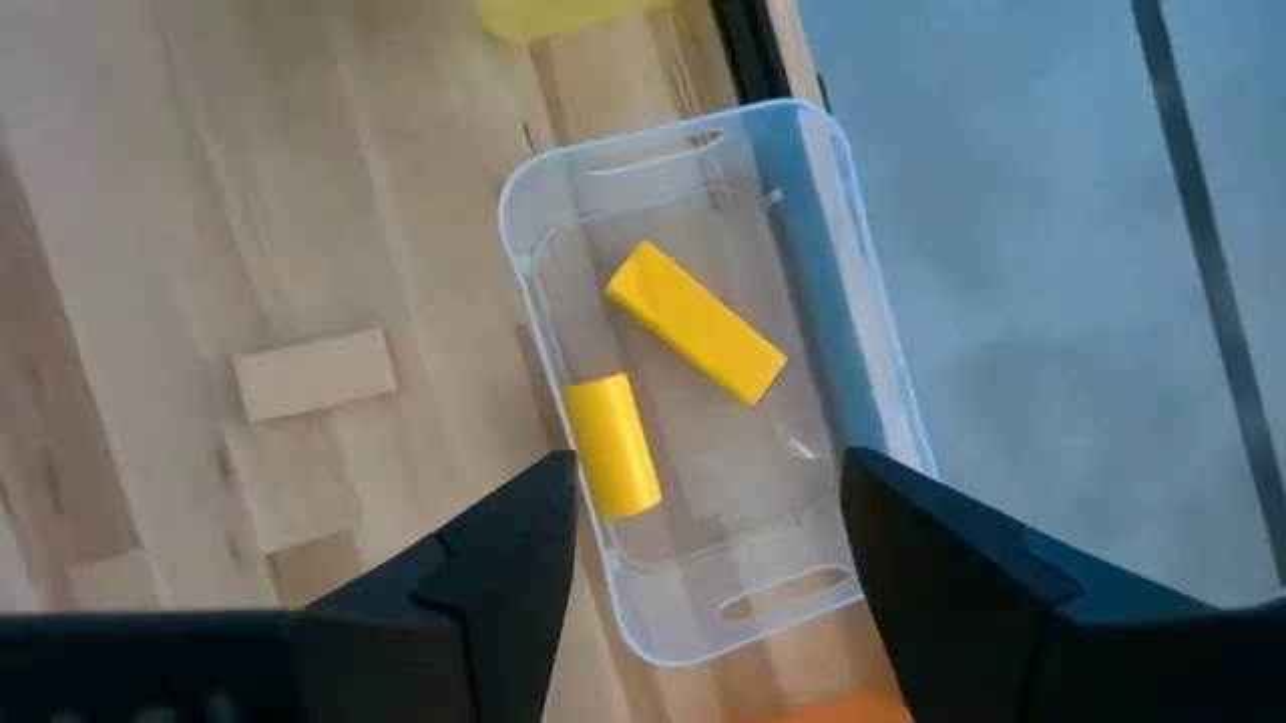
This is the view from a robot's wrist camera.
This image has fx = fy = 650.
**Question:** The plain light wooden block at column 306, row 378: which way does the yellow bar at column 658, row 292 have to move to get there, right or left?
**Answer:** left

**Question:** Check this for me: is the plain light wooden block at column 306, row 378 wider than 4.7 centimetres?
**Answer:** no

**Question:** Is the yellow bar broader than 6.2 centimetres?
**Answer:** no

